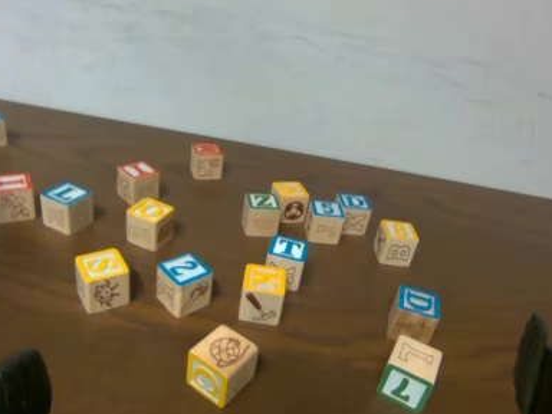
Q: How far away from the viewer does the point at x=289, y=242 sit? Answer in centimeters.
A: 38.0 centimeters
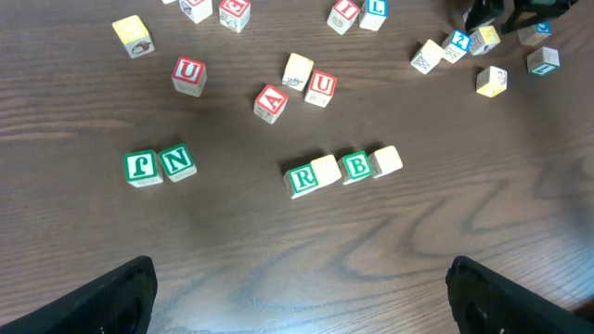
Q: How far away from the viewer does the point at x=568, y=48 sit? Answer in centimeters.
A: 53.9 centimeters
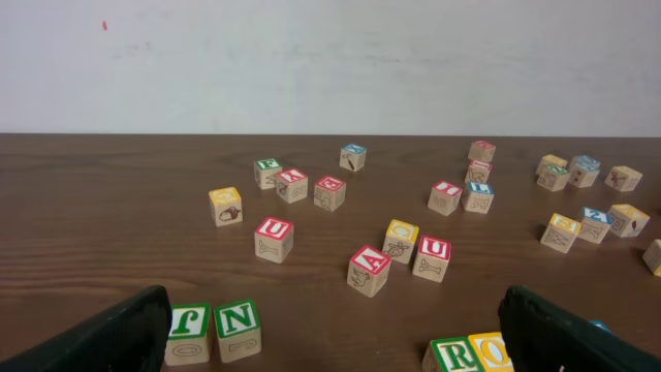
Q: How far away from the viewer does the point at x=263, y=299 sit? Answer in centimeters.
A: 29.8 centimeters
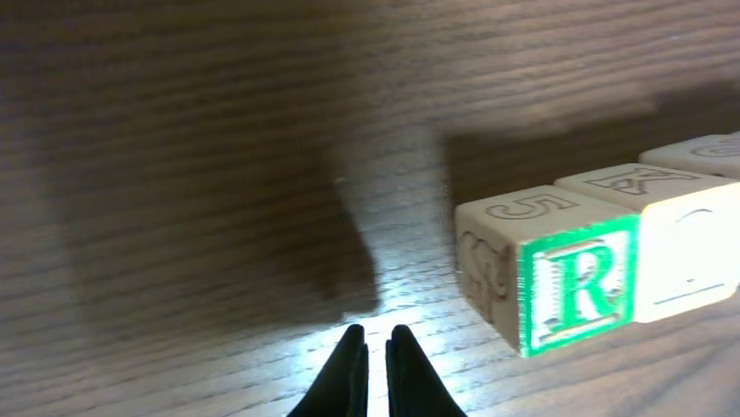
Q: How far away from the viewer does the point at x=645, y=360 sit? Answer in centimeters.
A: 13.6 centimeters
